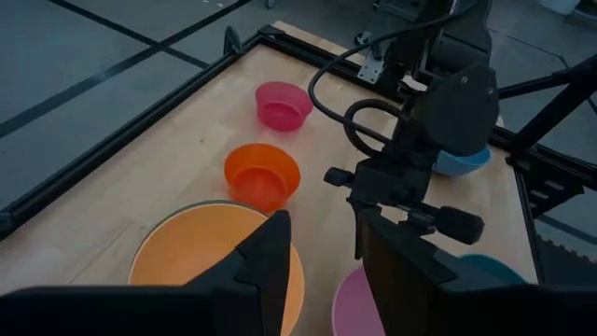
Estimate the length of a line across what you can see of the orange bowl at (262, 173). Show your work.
Real size ≈ 12.0 cm
Edges: (225, 162), (295, 189)
Apparent size = √((295 - 225)² + (189 - 162)²) = 75 px
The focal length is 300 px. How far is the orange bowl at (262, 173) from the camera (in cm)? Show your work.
Depth = focal length × real size / apparent size = 300 × 12.0 / 75 = 48.0 cm
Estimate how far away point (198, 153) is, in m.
0.514
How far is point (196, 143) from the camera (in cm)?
52.9
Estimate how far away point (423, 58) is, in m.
0.329
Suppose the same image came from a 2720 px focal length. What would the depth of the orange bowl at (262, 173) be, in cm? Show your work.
Depth = focal length × real size / apparent size = 2720 × 12.0 / 75 = 435.2 cm
